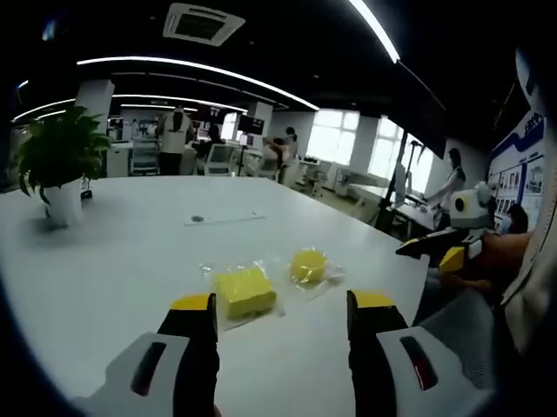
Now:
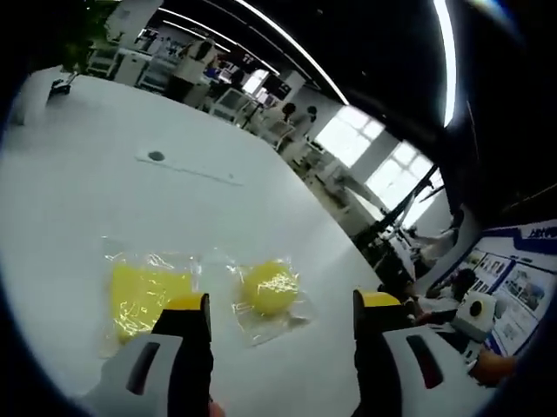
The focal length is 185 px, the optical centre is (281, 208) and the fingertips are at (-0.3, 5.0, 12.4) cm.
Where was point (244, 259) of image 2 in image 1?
[287, 255]
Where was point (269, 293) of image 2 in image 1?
[309, 269]
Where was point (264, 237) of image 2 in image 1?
[295, 242]
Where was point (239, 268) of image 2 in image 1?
[286, 263]
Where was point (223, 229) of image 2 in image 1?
[266, 245]
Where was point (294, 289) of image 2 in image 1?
[325, 262]
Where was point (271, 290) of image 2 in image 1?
[309, 267]
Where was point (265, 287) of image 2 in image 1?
[305, 266]
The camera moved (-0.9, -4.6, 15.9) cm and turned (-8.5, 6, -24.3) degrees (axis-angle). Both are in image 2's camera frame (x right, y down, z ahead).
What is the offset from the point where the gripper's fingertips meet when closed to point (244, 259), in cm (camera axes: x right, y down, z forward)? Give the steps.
In image 1: (287, 255)
Lens distortion: small
Corrected for the turn = (287, 255) rotated by (8.5, -6, 24.3) degrees = (254, 222)
Parallax in y = 222 − 259 = -37 px
Pixels from centre = 222 − 208 = 14 px
Depth = (focal length × move down − pixels from centre × move ahead) / parallax = (185 × (-4.6) − 14 × 15.9) / (-37) = (-851 − 222.6) / (-37) = -1073.6 / (-37) = 29.0 cm
Right of the camera ≈ -6.1 cm
Down from the camera ≈ 8.3 cm
From the fingertips = (right, down, depth) − fingertips = (-6.1, 8.3, 29.0) − (-0.3, 5.0, 12.4) = (-5.8, 3.3, 16.6) cm
Would the fingertips close on that exact spot? no
